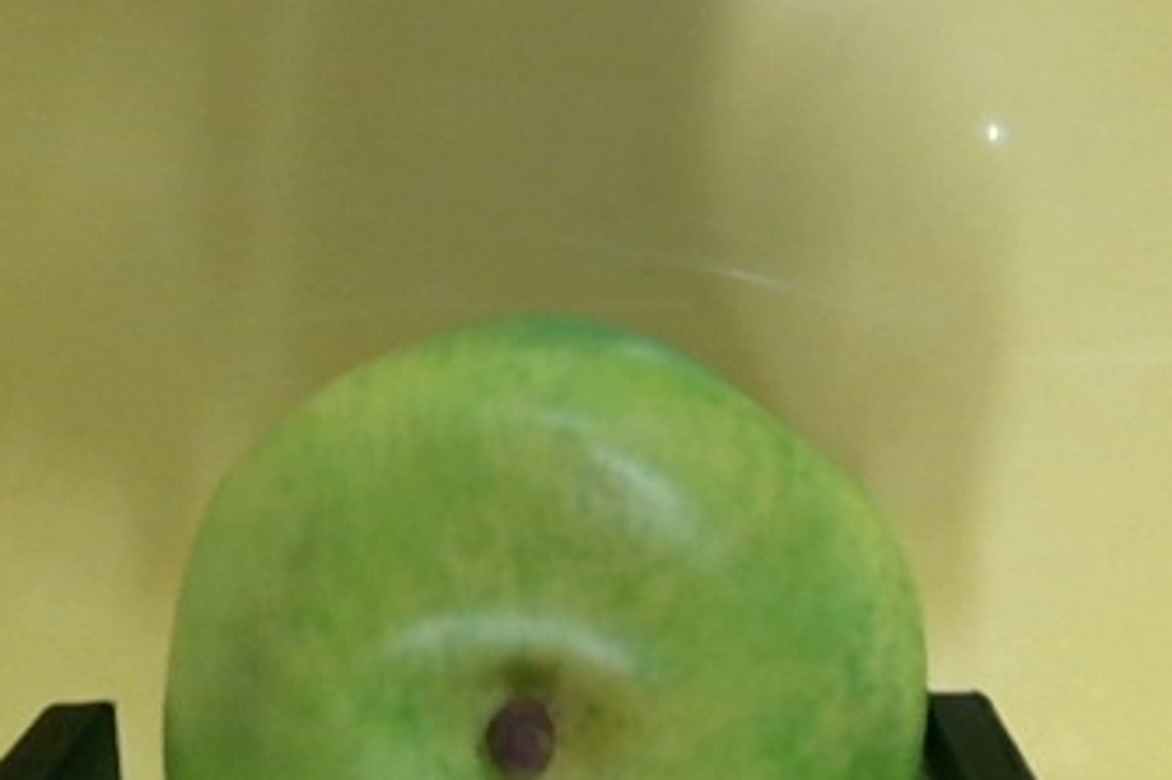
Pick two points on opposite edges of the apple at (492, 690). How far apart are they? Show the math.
Actual size ≈ 7.1 cm
Opposite edges: (169, 690), (921, 690)
Size in pixels = 921 - 169 = 752 px
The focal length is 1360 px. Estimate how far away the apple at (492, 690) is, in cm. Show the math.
Depth = focal length * actual size / size in pixels = 1360 * 7.1 / 752 = 12.8 cm
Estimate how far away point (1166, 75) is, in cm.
20.1
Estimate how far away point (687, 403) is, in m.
0.128
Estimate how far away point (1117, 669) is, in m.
0.191
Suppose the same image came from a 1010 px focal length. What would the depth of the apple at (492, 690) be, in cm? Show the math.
Depth = focal length * actual size / size in pixels = 1010 * 7.1 / 752 = 9.5 cm
